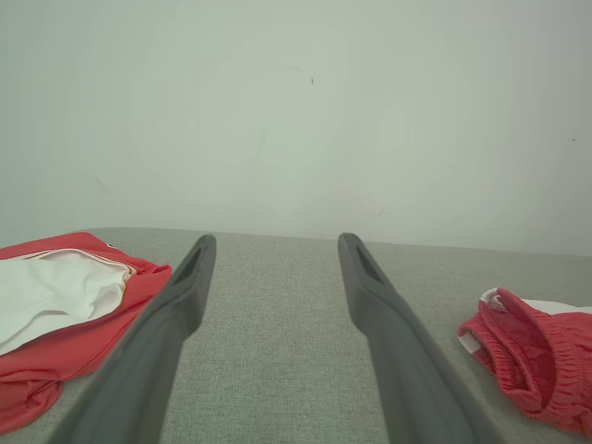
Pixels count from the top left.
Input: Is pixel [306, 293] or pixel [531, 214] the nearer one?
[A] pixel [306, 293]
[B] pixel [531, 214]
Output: A
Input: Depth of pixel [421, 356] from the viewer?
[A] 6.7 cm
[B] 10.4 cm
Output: A
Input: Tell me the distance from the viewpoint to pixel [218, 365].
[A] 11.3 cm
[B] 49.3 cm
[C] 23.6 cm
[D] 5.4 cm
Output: C
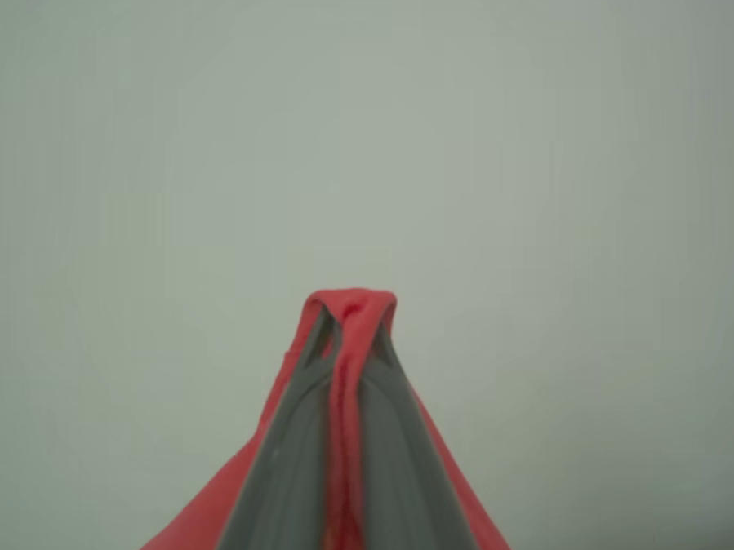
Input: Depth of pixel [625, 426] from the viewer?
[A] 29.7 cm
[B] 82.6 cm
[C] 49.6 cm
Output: C
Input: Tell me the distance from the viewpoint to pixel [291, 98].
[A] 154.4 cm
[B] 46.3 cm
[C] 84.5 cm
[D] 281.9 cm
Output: B
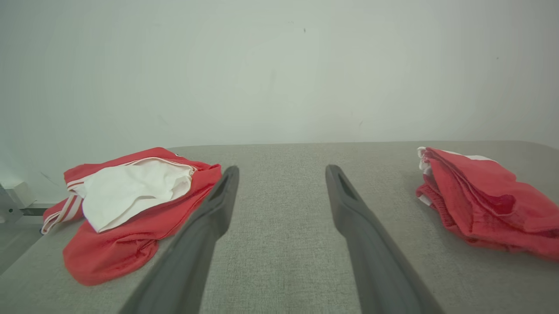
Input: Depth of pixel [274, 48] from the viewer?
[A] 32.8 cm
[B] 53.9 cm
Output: B
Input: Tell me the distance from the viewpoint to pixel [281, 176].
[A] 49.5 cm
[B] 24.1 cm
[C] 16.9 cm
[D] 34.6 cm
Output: D
